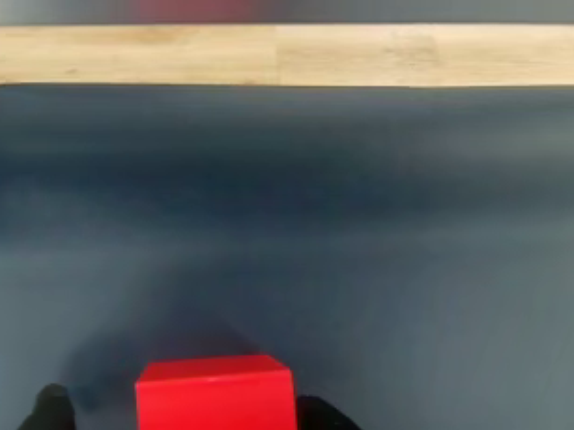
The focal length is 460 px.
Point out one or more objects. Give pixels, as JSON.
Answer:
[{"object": "dark blue-grey table mat", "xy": [531, 303]}]

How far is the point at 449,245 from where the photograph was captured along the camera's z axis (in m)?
0.179

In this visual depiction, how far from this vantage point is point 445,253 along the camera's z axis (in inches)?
7.00

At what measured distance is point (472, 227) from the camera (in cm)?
18.2

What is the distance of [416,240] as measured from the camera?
177 mm

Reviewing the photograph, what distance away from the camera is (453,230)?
7.10 inches
